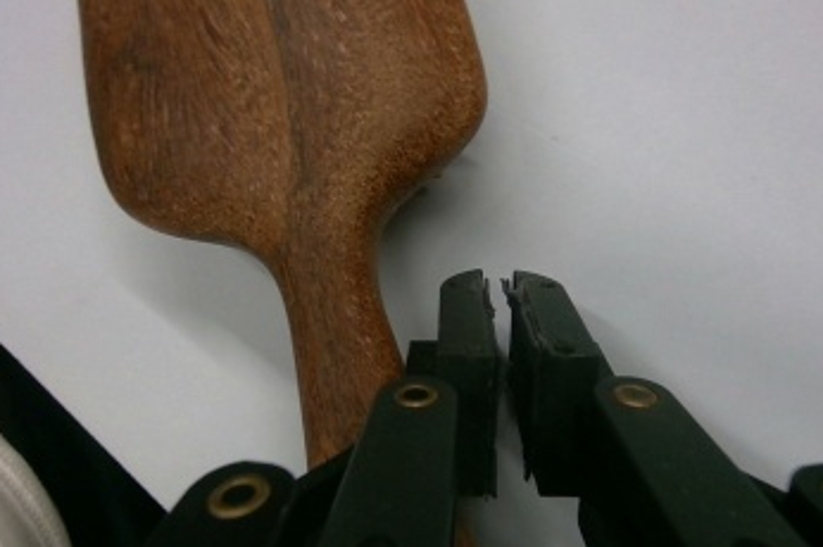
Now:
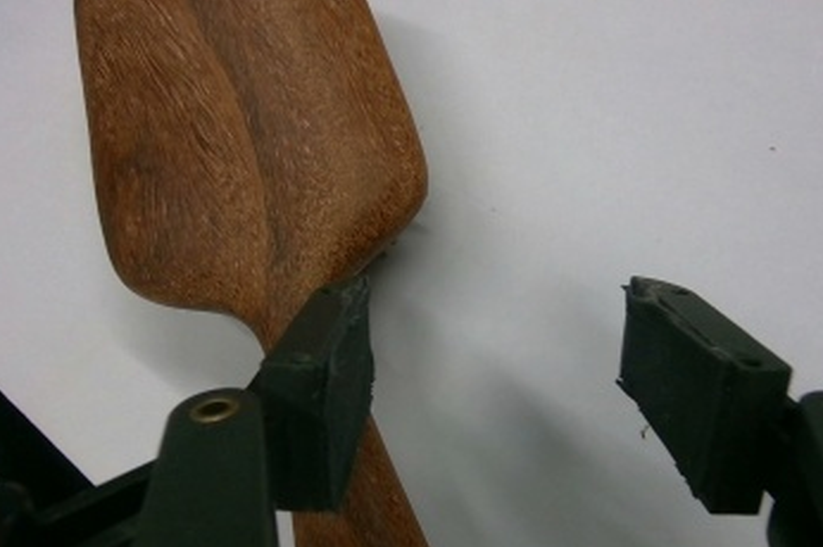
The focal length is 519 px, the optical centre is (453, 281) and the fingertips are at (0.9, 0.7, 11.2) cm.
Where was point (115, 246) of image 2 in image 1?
[107, 158]
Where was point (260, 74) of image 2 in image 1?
out of view
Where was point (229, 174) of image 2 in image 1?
[245, 75]
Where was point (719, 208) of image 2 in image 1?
out of view
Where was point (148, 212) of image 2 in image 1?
[147, 119]
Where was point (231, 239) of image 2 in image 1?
[246, 155]
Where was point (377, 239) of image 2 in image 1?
[423, 165]
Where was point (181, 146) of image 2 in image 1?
[188, 37]
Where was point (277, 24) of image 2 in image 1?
out of view
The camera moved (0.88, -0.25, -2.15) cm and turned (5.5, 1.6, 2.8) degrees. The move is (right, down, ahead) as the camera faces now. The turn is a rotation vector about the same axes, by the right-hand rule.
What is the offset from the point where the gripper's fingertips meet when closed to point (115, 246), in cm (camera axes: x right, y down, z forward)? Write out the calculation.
Match in image 1: (107, 158)
Lens distortion: small
Without the rotation = (107, 158) rotated by (-5.5, -1.6, -2.8) degrees = (87, 225)
Parallax in x = 87 - 115 = -28 px
Pixels from centre = 87 - 453 = -366 px
Depth = (focal length · move right - pixels from centre · move ahead) / parallax = (519 · 0.88 - (-366) · (-2.15)) / (-28) = (456.72 - 786.9) / (-28) = -330.18 / (-28) = 11.8 cm
Right of the camera = (x - centre x) · depth / focal length = (115 - 453) · 11.8 / 519 = -7.7 cm
Down from the camera = (y - centre y) · depth / focal length = (246 - 281) · 11.8 / 519 = -0.8 cm
Offset = (right, down, depth) - fingertips = (-7.7, -0.8, 11.8) - (0.9, 0.7, 11.2) = (-8.6, -1.5, 0.6) cm
Would closing now pinch that exact spot? no
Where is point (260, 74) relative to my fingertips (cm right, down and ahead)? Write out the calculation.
Match in image 1: out of view, so can't triangulate
Estimated depth ≈ 13.0 cm
Right of the camera = (x - centre x) · depth / focal length = (260 - 453) · 13.0 / 519 = -4.8 cm
Down from the camera = (y - centre y) · depth / focal length = (74 - 281) · 13.0 / 519 = -5.2 cm
Offset = (right, down, depth) - fingertips = (-4.8, -5.2, 13.0) - (0.9, 0.7, 11.2) = (-5.7, -5.9, 1.8) cm
Would closing now pinch that exact spot? no
